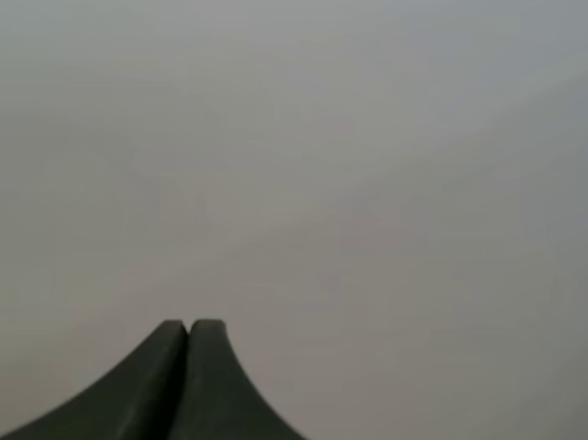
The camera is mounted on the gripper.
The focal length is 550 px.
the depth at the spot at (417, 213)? 37.6 centimetres
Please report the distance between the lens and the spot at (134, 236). 37.7 centimetres
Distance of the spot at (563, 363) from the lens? 43.5 centimetres
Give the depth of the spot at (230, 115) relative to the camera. 34.2 centimetres
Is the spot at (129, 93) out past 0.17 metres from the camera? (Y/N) Y
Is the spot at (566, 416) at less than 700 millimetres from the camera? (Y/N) Y
